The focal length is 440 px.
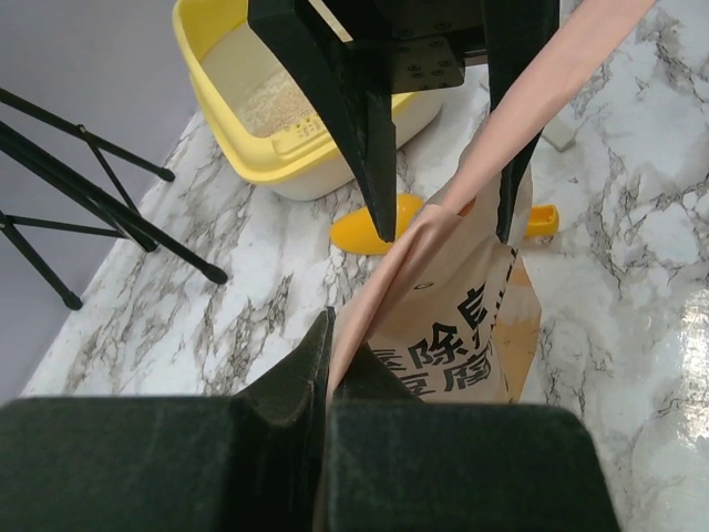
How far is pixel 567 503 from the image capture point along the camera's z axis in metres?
0.03

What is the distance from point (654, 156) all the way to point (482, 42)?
0.30 metres

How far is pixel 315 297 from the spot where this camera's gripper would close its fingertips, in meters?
0.31

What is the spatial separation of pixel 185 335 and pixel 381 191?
1.210ft

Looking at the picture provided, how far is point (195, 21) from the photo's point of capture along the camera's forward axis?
58.0 centimetres

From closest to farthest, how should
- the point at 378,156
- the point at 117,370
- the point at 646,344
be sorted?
1. the point at 378,156
2. the point at 646,344
3. the point at 117,370

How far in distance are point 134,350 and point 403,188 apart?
369mm

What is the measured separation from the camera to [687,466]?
0.28 metres

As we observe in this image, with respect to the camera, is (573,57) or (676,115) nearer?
(573,57)

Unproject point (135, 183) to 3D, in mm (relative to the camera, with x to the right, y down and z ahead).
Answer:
(-337, -133, 654)

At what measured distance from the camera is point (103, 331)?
550 mm

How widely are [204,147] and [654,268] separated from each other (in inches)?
23.80

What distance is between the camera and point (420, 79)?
213mm

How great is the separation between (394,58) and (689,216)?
12.21 inches

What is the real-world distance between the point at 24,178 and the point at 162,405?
63.7 centimetres

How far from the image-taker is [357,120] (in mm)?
189

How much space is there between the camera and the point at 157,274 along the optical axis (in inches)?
22.24

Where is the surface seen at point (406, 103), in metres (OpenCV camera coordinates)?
(0.049, -0.168, 0.435)

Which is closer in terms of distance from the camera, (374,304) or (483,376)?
(374,304)

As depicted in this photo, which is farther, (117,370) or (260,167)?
(117,370)

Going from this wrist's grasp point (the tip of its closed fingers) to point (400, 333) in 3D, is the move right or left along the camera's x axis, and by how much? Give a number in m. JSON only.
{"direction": "right", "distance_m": 0.023}

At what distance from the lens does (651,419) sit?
0.30 meters

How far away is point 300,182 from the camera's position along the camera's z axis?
47.0 cm

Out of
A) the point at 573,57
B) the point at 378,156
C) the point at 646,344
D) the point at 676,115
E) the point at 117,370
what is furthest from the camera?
the point at 117,370

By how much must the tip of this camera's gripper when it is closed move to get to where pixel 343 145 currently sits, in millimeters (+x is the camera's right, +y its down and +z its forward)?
(0, -75, 45)

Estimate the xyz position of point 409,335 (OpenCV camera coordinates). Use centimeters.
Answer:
(2.0, 2.5, 16.8)

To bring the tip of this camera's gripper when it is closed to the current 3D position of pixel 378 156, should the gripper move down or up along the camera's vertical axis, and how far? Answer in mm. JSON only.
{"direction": "up", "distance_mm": 74}
